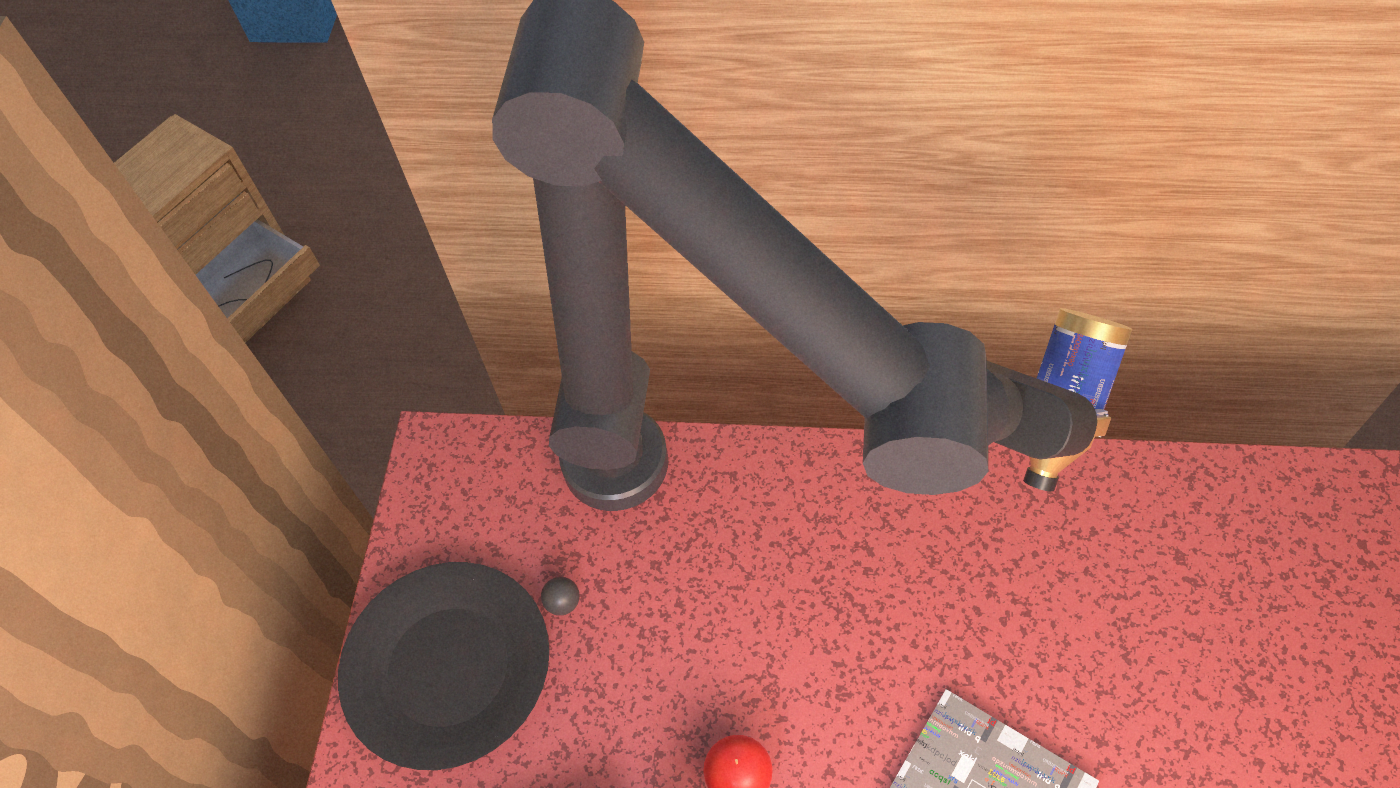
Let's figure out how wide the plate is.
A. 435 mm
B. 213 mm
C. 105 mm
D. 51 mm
B
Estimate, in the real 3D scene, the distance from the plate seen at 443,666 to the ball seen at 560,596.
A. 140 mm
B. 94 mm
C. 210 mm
A
